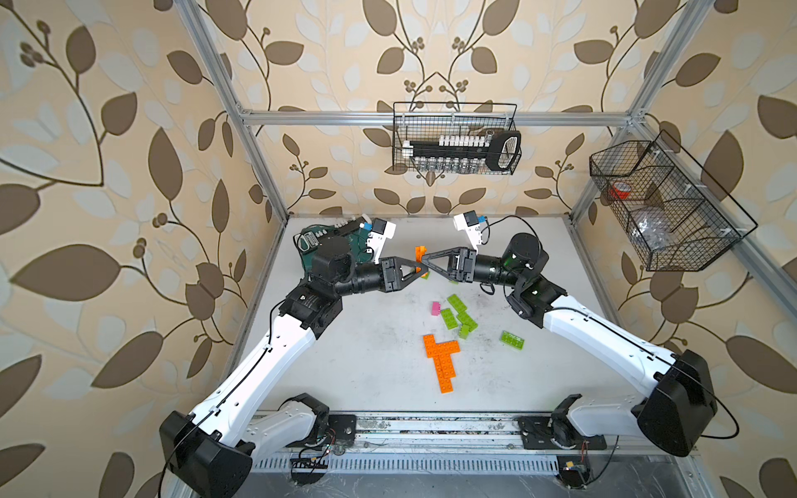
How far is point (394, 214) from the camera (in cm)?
126.0
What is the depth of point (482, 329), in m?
0.929
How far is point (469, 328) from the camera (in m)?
0.909
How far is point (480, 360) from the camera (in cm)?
87.4
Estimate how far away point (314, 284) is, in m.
0.549
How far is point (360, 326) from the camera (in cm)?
94.0
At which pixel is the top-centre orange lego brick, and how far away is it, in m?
(443, 348), 0.874 m
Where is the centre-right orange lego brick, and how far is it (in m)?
(447, 368), 0.845 m
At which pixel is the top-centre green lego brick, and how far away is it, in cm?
(454, 300), 99.3 cm
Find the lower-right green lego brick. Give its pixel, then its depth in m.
(513, 340), 0.904 m
